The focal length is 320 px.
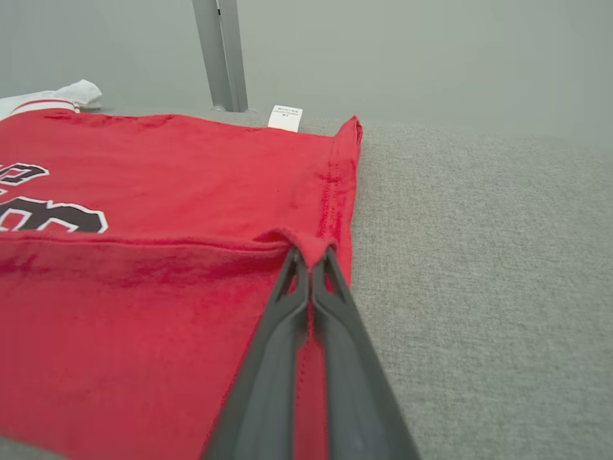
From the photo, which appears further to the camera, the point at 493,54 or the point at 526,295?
the point at 493,54

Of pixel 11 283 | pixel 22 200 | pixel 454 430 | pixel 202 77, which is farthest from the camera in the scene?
pixel 202 77

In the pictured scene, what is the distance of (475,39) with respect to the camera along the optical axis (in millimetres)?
498

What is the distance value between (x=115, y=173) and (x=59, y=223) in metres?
0.06

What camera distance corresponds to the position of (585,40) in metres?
0.48

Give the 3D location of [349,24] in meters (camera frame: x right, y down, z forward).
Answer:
(0.070, -0.332, 0.506)

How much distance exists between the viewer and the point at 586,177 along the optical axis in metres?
0.25

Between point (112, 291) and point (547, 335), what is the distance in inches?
8.10

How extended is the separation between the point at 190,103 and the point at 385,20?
0.40 meters

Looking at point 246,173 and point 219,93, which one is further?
point 219,93

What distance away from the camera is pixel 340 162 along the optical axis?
0.21 meters

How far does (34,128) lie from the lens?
26.3 centimetres

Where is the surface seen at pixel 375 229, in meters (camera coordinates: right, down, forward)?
(0.041, 0.000, 0.192)

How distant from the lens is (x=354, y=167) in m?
0.21

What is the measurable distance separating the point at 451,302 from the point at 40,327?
191 mm

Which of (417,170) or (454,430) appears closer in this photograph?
(454,430)

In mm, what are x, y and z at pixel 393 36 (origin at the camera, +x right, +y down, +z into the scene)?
(142, -313, 510)

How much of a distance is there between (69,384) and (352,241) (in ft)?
0.48

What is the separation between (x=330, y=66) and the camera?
55.3cm

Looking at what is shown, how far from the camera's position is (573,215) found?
21.3 cm

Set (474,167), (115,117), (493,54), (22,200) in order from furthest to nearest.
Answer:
(493,54)
(115,117)
(474,167)
(22,200)

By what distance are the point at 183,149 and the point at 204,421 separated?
7.66 inches

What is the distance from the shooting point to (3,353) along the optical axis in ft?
0.41
